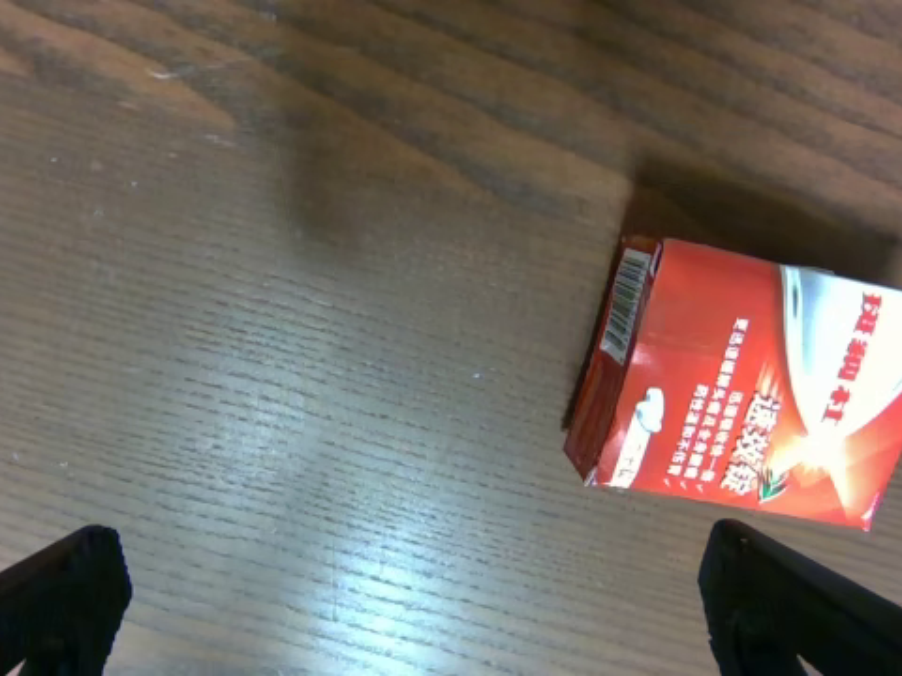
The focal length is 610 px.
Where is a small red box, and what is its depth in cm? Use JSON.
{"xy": [763, 367], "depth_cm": 16.0}
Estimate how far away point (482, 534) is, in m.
0.211
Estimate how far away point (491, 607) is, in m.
0.219
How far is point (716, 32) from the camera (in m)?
0.171
